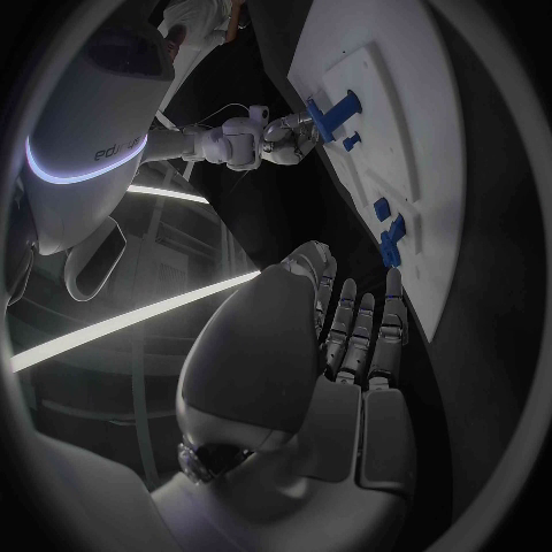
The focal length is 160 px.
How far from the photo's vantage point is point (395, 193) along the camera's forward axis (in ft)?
0.436

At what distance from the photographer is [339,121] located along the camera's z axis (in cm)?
10.7

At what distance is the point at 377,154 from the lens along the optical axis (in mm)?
123

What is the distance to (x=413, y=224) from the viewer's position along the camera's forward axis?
119mm

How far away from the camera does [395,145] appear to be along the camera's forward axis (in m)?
0.085

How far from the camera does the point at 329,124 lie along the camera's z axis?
0.110 metres

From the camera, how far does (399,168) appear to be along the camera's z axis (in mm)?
97
